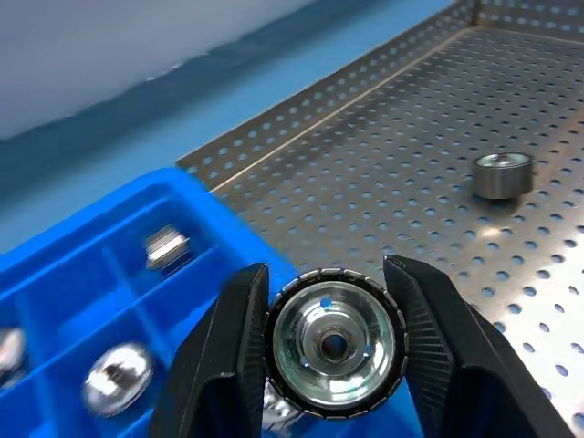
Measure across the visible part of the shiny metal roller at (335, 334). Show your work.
True span ≈ 3.3 cm
Endpoints: (335, 268), (335, 418)
Apparent span = 418 - 268 = 150 px
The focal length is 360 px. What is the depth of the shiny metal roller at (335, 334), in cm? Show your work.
Distance = focal length · true span / apparent span = 360 · 3.3 / 150 = 7.9 cm
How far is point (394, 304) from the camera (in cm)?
8.3
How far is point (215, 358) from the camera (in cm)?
6.3
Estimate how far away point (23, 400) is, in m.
0.177
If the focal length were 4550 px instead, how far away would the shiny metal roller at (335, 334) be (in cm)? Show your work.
Distance = focal length · true span / apparent span = 4550 · 3.3 / 150 = 100.1 cm
